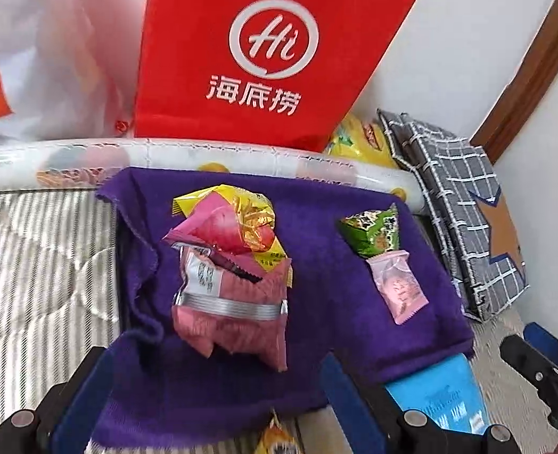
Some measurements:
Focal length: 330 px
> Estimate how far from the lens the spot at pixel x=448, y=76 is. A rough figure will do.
Its depth is about 49 cm.
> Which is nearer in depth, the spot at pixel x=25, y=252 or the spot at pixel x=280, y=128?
The spot at pixel x=25, y=252 is nearer the lens.
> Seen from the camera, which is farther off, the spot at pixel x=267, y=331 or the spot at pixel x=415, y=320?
The spot at pixel x=415, y=320, it's more distant.
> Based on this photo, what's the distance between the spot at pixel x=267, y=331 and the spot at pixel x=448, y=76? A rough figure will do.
The distance is about 55 cm.
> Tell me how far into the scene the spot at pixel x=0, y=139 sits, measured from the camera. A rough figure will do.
Estimated at 20 cm.
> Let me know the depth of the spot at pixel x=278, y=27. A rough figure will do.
It's 26 cm away.
